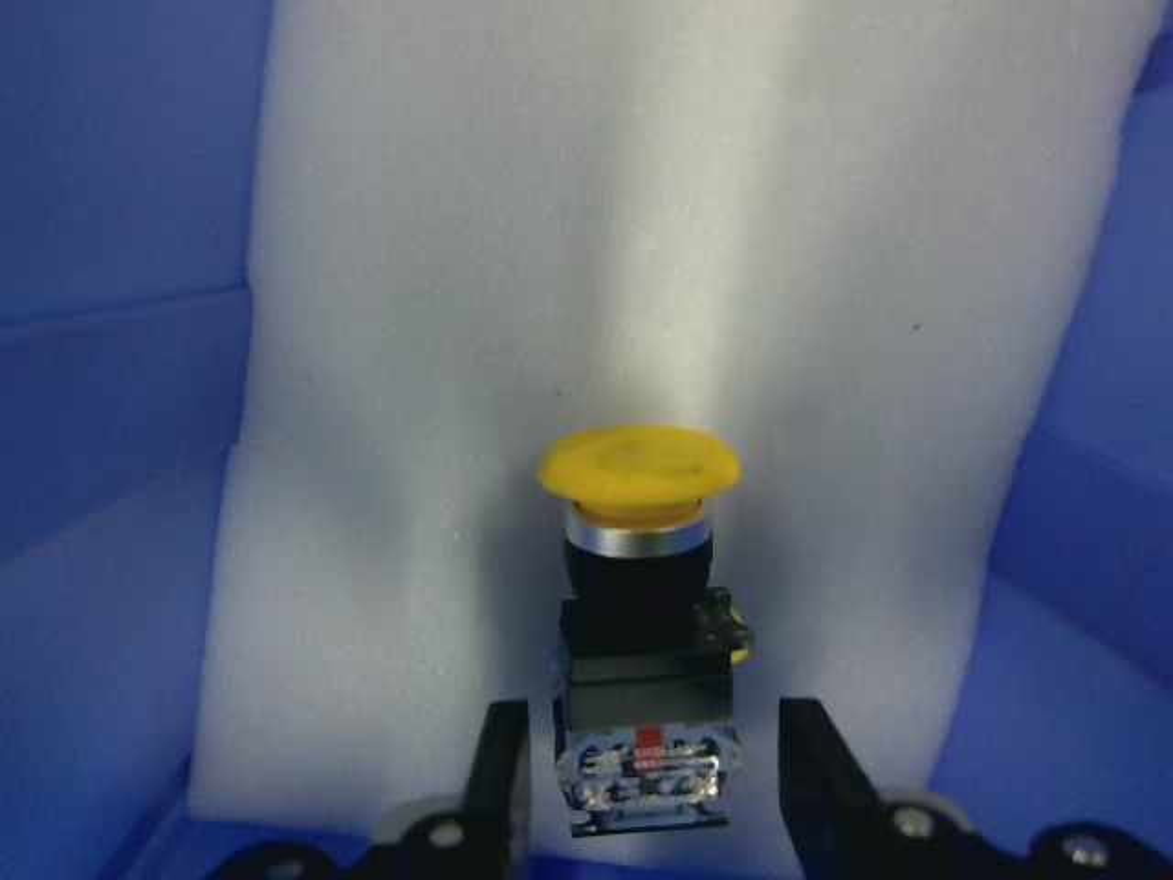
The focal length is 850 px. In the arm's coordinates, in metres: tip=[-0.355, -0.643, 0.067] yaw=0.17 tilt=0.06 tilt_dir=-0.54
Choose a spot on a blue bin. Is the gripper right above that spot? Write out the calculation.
Blue bin: pixel (129, 99)
Going straight down, the gripper lands at: (649, 733)
Offset right in the picture ≈ -0.076 m
Offset up in the picture ≈ 0.112 m
Picture right, in the arm's axes = (cos(yaw), sin(yaw)) = (cos(0.17), sin(0.17)) = (0.986, 0.169)
Picture up, in the arm's axes = (-sin(yaw), cos(yaw)) = (-0.169, 0.986)
Move = offset right · picture right + offset up · picture up = -0.076 · (0.986, 0.169) + 0.112 · (-0.169, 0.986) = (-0.094, 0.098) m
Goal = tip + move = (-0.355, -0.643) + (-0.094, 0.098) = (-0.449, -0.545) m
Distance to move = √((-0.094)² + 0.098²) = 0.136 m
Lined up (within 0.02 m)? 0.136 ≥ 0.02, so no
